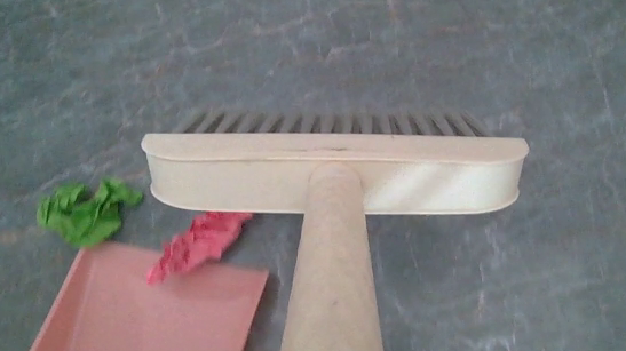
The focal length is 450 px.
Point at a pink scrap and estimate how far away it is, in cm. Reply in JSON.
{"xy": [213, 231], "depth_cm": 31.2}
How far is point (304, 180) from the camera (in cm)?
17.2
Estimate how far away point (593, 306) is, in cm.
28.3
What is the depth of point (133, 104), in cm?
36.4
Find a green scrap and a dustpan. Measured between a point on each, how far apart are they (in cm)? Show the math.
Green scrap: pixel (86, 222), depth ≈ 32.1 cm
Dustpan: pixel (125, 348), depth ≈ 31.3 cm
Offset in the image plane ≈ 9.4 cm
Depth offset = 32.1 - 31.3 = 0.8 cm
Distance = √(offset in the image plane² + depth offset²) = √(9.4² + 0.8²) = 9.4 cm
